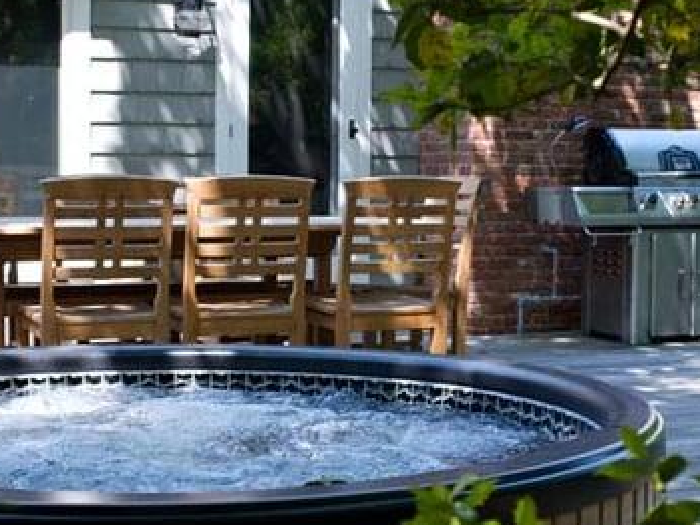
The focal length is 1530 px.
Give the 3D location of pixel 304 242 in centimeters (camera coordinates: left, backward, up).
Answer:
(20, -670, 9)

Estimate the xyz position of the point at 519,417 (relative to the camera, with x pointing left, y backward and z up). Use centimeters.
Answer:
(-54, -481, -49)

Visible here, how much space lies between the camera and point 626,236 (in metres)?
9.68

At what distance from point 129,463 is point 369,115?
6344 millimetres

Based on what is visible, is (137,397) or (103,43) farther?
(103,43)

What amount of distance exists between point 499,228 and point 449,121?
8.40 metres

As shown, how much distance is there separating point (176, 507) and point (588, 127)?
26.0 ft

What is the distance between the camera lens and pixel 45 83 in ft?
31.2

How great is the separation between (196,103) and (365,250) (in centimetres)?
335

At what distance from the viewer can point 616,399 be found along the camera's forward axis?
415 cm

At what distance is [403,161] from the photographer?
10.6m

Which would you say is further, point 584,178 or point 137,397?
point 584,178

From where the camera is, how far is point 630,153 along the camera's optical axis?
9785mm

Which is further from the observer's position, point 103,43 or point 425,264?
point 103,43

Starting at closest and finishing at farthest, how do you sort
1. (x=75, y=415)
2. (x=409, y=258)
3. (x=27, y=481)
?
(x=27, y=481), (x=75, y=415), (x=409, y=258)

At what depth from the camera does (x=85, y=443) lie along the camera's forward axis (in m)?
4.51

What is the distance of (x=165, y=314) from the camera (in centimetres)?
659

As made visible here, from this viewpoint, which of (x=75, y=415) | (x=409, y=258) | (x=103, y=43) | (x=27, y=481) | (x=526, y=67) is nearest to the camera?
(x=526, y=67)

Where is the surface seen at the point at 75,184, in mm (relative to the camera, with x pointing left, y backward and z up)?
(1126, -6261, 322)

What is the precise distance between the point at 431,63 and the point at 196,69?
8.13 metres

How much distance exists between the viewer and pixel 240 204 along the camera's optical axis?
6.60m

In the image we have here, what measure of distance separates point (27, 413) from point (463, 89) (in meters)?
3.53

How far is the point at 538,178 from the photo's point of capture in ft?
33.6
